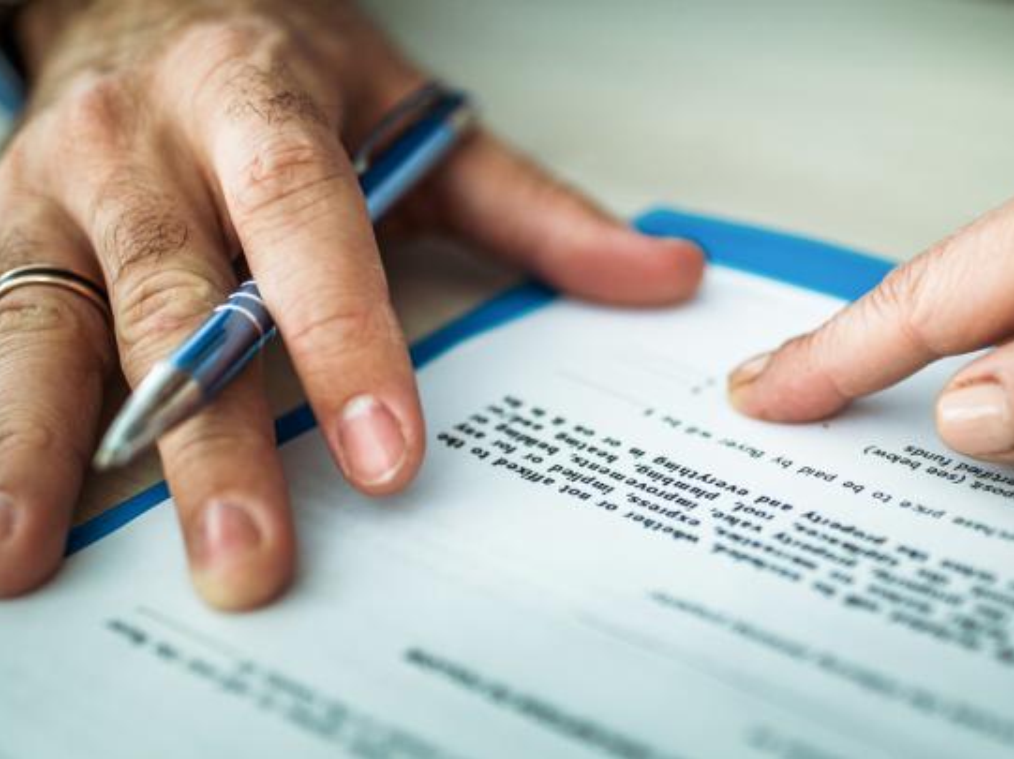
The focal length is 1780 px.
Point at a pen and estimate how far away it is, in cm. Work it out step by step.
Location: (248, 313)
Opposite edges: (98, 467), (456, 90)
Span in the image = sqrt((456 - 98)^2 + (467 - 90)^2) = 520 px
Actual span: about 10.0 cm
Distance = focal length * actual span / span in the image = 1780 * 10.0 / 520 = 34.2 cm
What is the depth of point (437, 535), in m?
0.32
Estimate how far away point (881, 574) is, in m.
0.31
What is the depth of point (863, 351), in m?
0.35
